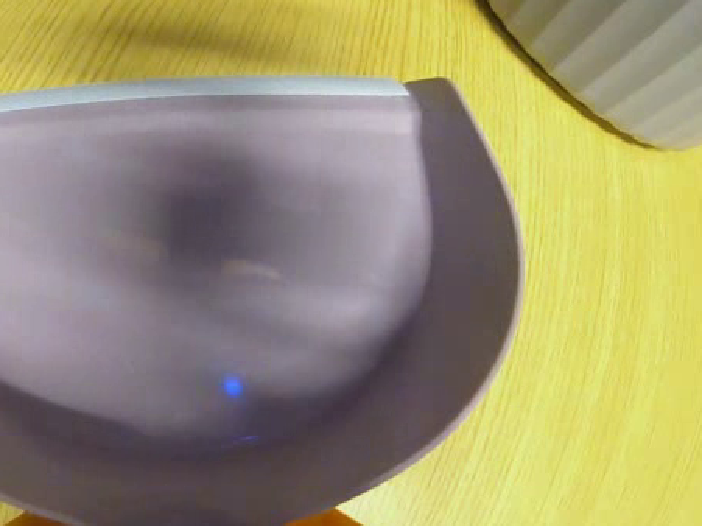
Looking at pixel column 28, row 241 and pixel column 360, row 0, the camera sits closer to pixel column 28, row 241.
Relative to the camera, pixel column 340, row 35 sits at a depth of 22 centimetres.
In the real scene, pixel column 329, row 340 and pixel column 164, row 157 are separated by 9 centimetres, point to point.
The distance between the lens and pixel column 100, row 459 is 13 centimetres.
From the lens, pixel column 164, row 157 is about 17 centimetres away.
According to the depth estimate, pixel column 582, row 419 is 21 centimetres from the camera.
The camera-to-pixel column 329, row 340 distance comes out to 17 centimetres.
